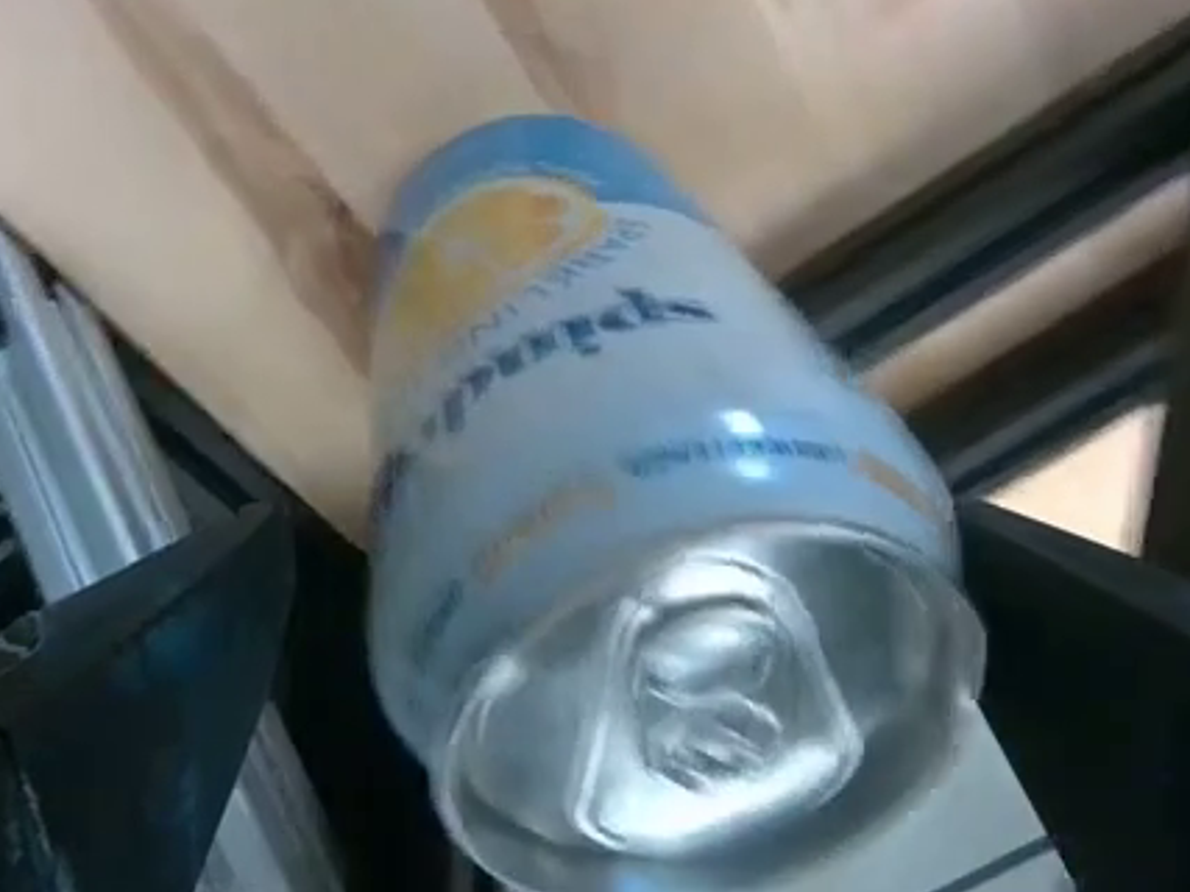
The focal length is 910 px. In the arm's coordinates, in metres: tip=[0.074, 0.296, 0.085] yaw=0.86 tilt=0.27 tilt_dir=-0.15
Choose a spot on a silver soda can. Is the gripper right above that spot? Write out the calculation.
Silver soda can: at (678, 636)
Going straight down, the gripper lands at: (636, 552)
Error right in the image: about 0.001 m
Error up in the image: about 0.003 m
Image right, in the arm's axes = (cos(yaw), sin(yaw)) = (cos(0.86), sin(0.86)) = (0.652, 0.758)
Image up, in the arm's axes = (-sin(yaw), cos(yaw)) = (-0.758, 0.652)
Move = error right * image right + error up * image up = 0.001 * (0.652, 0.758) + 0.003 * (-0.758, 0.652) = (-0.002, 0.003) m
Target = tip + move = (0.074, 0.296) + (-0.002, 0.003) = (0.072, 0.299) m
Distance to move = sqrt((-0.002)^2 + 0.003^2) = 0.004 m
Lined up (within 0.02 m)? 0.004 < 0.02, so yes
